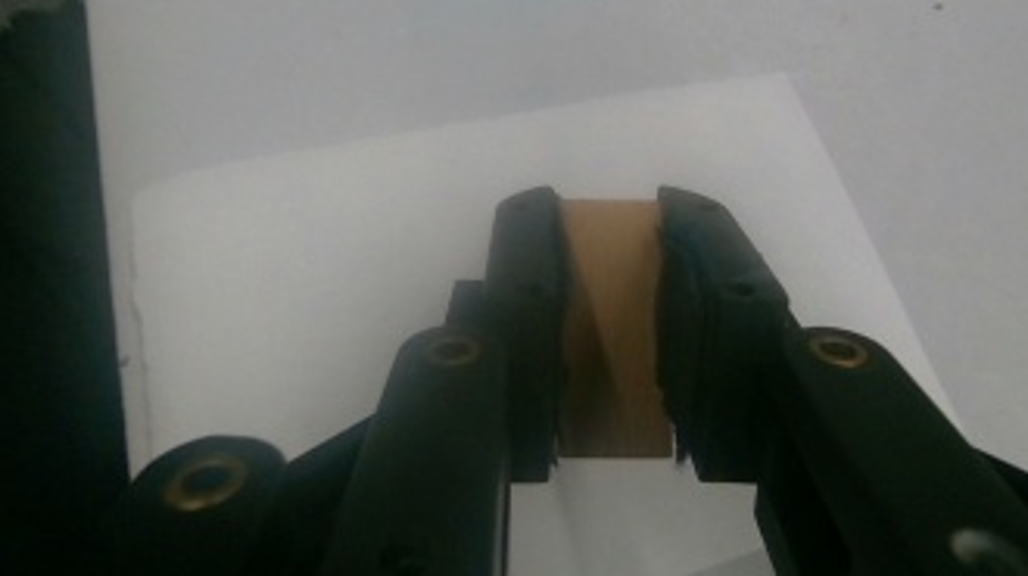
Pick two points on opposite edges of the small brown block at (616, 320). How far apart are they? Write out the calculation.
Real span ≈ 3.6 cm
Edge pixels: (616, 203), (616, 456)
Span in pixels = 456 − 203 = 253 px
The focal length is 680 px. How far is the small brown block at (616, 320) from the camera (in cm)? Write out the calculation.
Distance = focal length × real span ÷ span in pixels = 680 × 3.6 ÷ 253 = 9.7 cm
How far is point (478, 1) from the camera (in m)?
0.166
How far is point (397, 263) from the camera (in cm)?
13.7
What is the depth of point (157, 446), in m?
0.118
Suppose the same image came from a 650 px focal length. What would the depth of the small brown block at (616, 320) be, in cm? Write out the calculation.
Distance = focal length × real span ÷ span in pixels = 650 × 3.6 ÷ 253 = 9.2 cm
